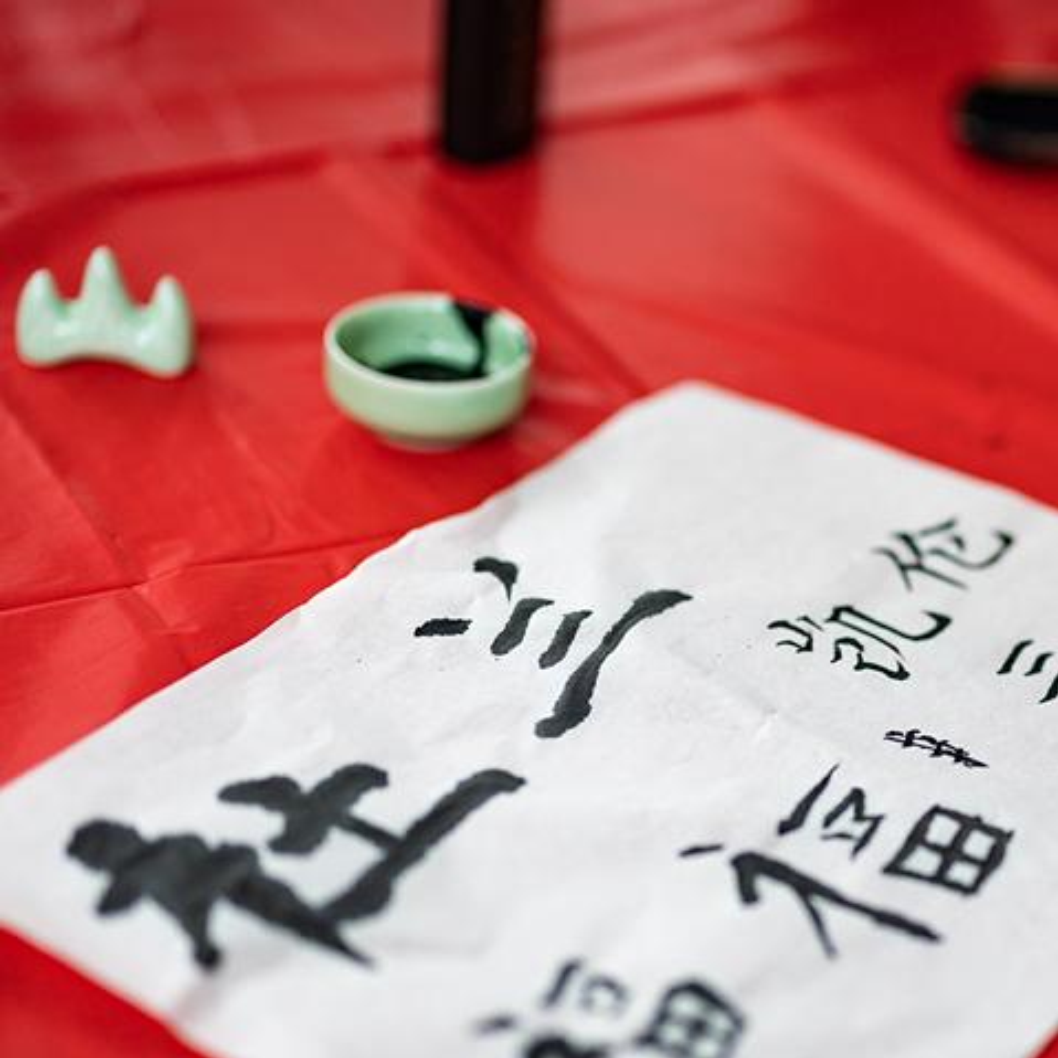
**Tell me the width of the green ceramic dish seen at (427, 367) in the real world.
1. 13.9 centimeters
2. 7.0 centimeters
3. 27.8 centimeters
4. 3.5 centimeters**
2. 7.0 centimeters

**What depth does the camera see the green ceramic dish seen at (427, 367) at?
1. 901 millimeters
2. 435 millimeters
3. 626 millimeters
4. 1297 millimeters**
1. 901 millimeters

